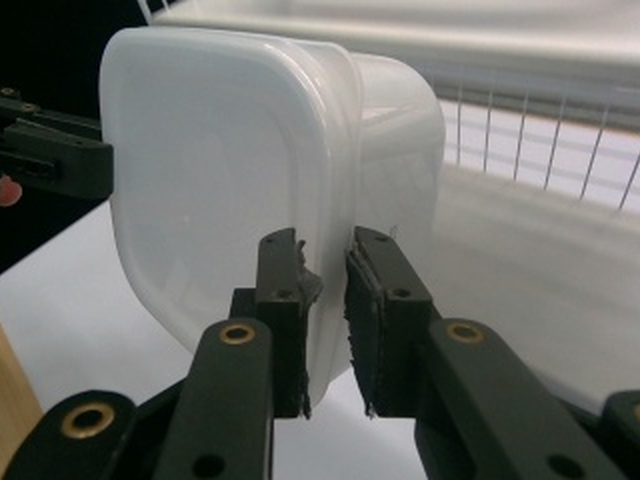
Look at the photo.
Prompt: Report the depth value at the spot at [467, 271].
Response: The camera is 32.5 centimeters from the spot at [467, 271].

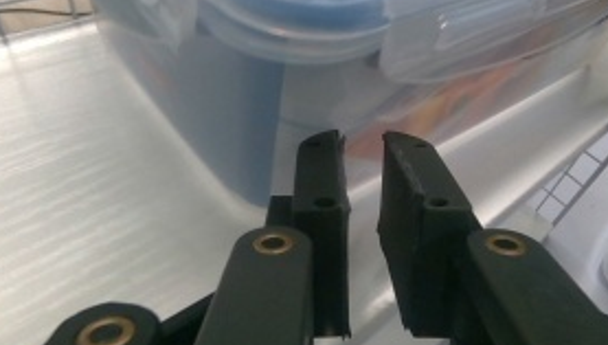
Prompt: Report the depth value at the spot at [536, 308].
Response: The camera is 5.8 centimeters from the spot at [536, 308].

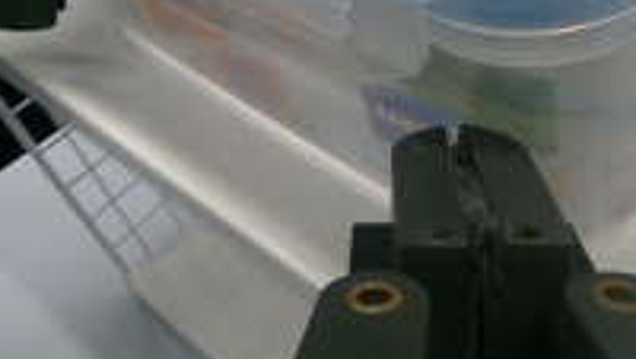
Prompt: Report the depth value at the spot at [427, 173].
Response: The camera is 9.4 centimeters from the spot at [427, 173].

